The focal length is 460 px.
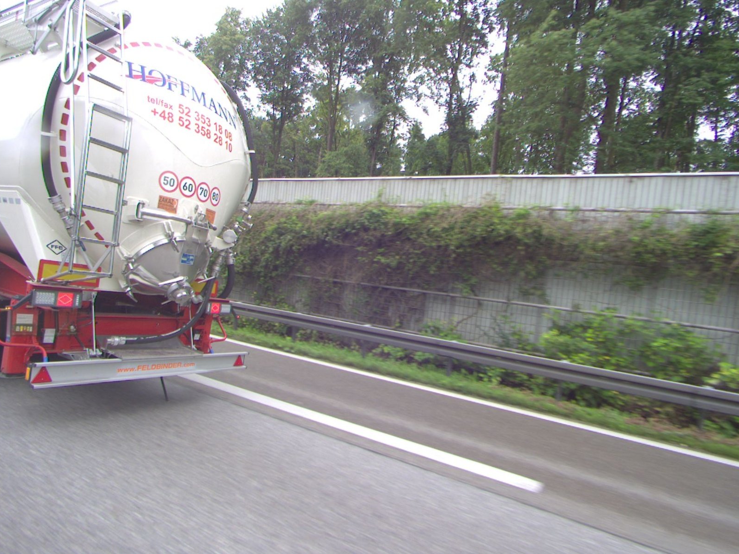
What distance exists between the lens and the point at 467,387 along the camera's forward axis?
322 inches

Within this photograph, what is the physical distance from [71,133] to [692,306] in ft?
33.3

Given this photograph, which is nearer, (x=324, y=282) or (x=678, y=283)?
(x=678, y=283)

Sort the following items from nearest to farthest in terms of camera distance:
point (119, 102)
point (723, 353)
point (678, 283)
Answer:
1. point (119, 102)
2. point (723, 353)
3. point (678, 283)

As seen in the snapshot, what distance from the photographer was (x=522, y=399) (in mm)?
7742

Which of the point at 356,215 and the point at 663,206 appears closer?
the point at 663,206

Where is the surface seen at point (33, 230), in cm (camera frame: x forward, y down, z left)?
(426, -43, 323)

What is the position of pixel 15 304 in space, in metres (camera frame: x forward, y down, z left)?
(4.19, 0.25, 3.36)

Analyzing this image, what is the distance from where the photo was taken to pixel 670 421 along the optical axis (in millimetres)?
8238

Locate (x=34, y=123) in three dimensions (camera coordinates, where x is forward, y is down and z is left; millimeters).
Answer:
(3637, -1207, 2734)

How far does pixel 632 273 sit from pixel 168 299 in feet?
27.3

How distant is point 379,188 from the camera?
1212 centimetres

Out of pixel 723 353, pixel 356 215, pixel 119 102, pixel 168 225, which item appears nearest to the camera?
pixel 119 102

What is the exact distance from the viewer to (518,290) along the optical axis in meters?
10.4

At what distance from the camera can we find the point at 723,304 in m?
8.68

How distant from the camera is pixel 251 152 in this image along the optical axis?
4127 mm

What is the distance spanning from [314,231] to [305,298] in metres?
2.08

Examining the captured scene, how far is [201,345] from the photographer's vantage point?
478 centimetres

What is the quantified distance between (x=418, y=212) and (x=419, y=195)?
3.39 ft

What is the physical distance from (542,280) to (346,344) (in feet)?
17.0

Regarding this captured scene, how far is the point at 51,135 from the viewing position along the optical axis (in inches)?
138

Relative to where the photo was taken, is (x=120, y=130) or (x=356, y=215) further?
(x=356, y=215)

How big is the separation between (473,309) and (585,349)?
2525 mm
